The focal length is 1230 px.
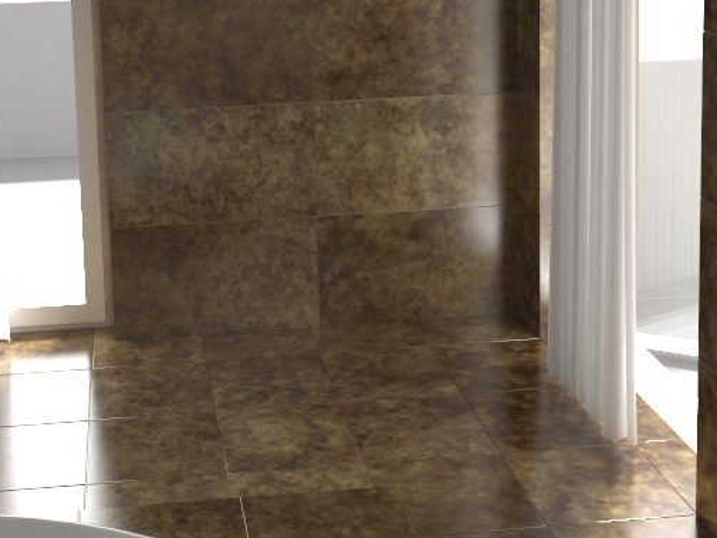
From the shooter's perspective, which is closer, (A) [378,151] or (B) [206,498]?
(B) [206,498]

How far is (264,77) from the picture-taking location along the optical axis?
366cm

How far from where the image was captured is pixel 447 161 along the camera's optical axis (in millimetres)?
3859

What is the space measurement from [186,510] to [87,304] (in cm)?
136

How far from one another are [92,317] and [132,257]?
0.28m

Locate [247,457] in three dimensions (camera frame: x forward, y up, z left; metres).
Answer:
(3.16, -0.45, 0.28)

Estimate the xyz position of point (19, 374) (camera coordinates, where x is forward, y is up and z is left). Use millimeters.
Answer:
(3607, -303, 981)

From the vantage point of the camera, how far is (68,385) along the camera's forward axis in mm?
3535

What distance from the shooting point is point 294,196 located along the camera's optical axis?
12.5 feet

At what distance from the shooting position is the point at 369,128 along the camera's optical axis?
3.78 metres

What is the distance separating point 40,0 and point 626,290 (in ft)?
12.6

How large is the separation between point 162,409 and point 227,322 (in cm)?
55

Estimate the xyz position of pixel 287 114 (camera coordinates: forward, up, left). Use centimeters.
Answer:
(371, 46, 21)

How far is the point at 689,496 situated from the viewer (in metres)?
3.02

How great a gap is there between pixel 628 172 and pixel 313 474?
1.03 m

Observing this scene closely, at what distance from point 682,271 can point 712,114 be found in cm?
117

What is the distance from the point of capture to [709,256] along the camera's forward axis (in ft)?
8.91

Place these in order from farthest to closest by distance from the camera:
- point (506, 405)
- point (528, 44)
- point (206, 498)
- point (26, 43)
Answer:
point (26, 43) > point (528, 44) > point (506, 405) > point (206, 498)

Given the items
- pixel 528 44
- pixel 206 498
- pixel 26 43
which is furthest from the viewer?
pixel 26 43

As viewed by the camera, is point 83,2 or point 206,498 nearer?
point 206,498

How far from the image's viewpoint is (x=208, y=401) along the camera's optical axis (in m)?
3.45

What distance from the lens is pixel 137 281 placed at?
149 inches
